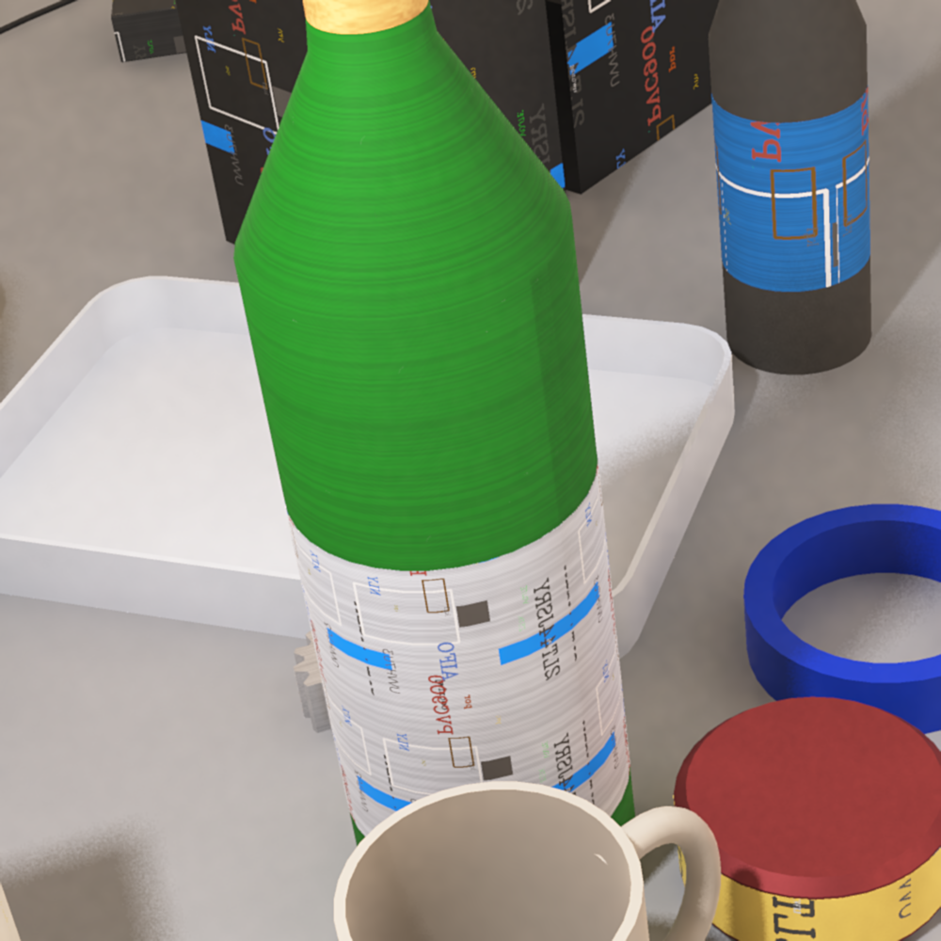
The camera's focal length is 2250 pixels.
Q: From the camera's point of view, which is nearer: the spot at (374,406) or the can @ (819,821)? Use a full sentence.
A: Of the spot at (374,406) and the can @ (819,821), the camera is closer to the spot at (374,406).
Q: Depth estimate for the spot at (313,771), please. Give it in mm. Use a full sentence.
A: Looking through the camera, the spot at (313,771) is about 760 mm away.
Q: Next, the distance between the spot at (800,154) and the can @ (819,821). Give it in mm. Use a full sentence.
A: The 3D distance between the spot at (800,154) and the can @ (819,821) comes to 294 mm.
Q: Let me check the distance from the spot at (374,406) to the spot at (614,571). Give it in mm. Use a full sentence.
A: The distance of the spot at (374,406) from the spot at (614,571) is about 278 mm.
Q: Find which of the spot at (615,78) and the spot at (800,154) lies farther from the camera. Use a full sentence.
A: When the spot at (615,78) and the spot at (800,154) are compared by camera distance, the farther is the spot at (615,78).
